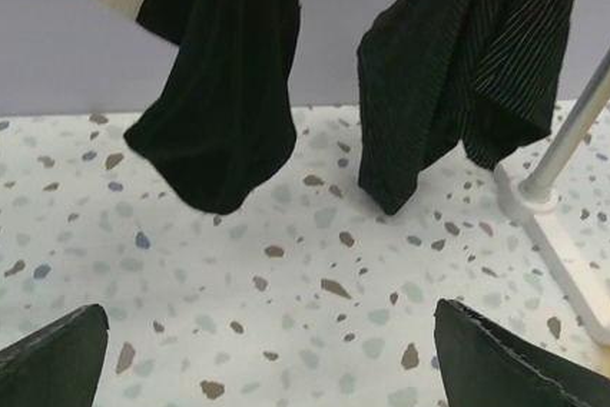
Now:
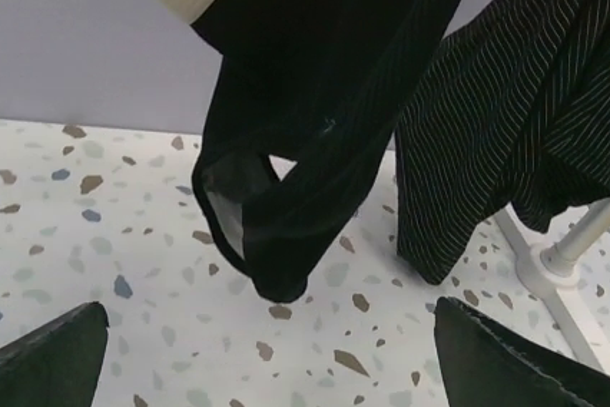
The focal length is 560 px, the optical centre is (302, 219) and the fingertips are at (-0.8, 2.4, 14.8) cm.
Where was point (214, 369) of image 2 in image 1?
[217, 299]
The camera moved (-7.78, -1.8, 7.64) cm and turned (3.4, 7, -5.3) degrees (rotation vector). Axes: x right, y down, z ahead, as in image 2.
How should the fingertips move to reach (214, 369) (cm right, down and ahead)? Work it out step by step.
Same point in image 1: (217, 299)
Lens distortion: small
With the camera's turn undone = (217, 299) rotated by (-3.4, -7, 5.3) degrees = (135, 324)
Parallax in x = 135 - 214 = -79 px
Pixels from centre = 135 - 302 = -167 px
Depth = (focal length × move right - pixels from centre × move ahead) / parallax = (560 × (-7.78) - (-167) × 7.64) / (-79) = (-4356.8 - (-1275.88)) / (-79) = -3080.92 / (-79) = 39.0 cm
Right of the camera = (x - centre x) × depth / focal length = (214 - 302) × 39.0 / 560 = -6.1 cm
Down from the camera = (y - centre y) × depth / focal length = (369 - 219) × 39.0 / 560 = 10.4 cm
Offset = (right, down, depth) - fingertips = (-6.1, 10.4, 39.0) - (-0.8, 2.4, 14.8) = (-5.3, 8.0, 24.2) cm
Is that point where the fingertips would close? no
